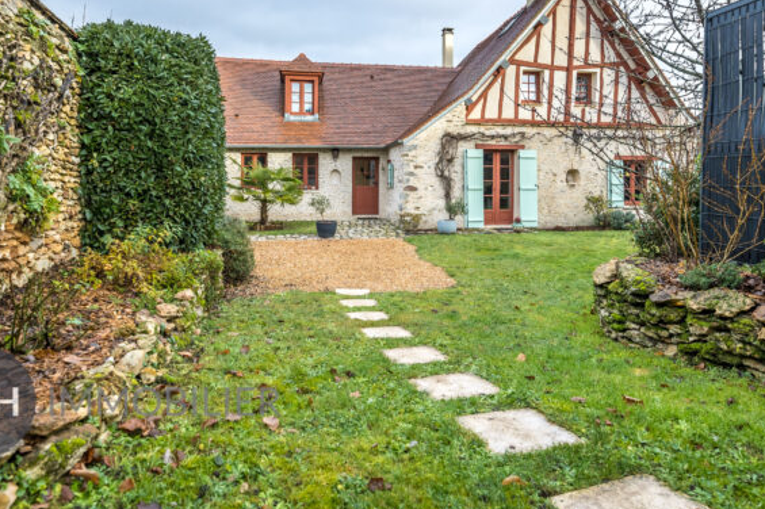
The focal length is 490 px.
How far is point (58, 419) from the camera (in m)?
2.020
